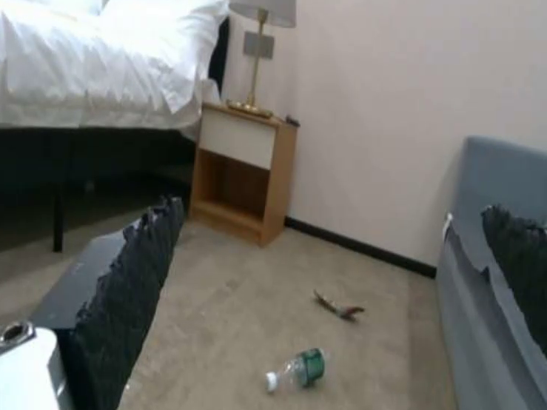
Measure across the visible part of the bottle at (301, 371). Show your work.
Physical size ~ 15.3 cm
Endpoints: (268, 391), (324, 358)
Size in the image = sqrt((324 - 268)**2 + (391 - 358)**2) = 65 px
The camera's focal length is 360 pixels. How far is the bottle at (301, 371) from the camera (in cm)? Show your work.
Depth = focal length * physical size / size in the image = 360 * 15.3 / 65 = 84.7 cm
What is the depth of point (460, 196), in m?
1.661
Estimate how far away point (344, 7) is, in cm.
185.1
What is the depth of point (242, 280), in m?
1.332
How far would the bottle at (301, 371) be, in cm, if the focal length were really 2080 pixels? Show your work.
Depth = focal length * physical size / size in the image = 2080 * 15.3 / 65 = 489.6 cm
